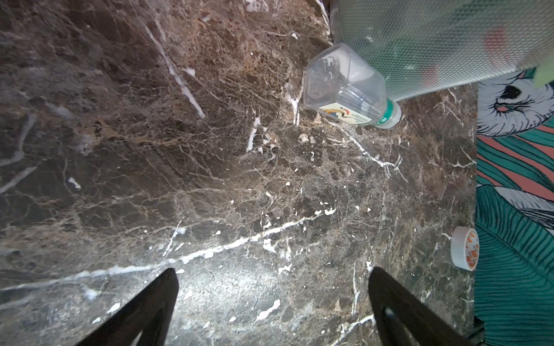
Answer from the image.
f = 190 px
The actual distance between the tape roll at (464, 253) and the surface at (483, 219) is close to 24 cm.
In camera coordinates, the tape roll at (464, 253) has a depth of 43 cm.
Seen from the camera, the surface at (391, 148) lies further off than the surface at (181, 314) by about 17 cm.
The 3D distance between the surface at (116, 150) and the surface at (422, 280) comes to 53 cm.
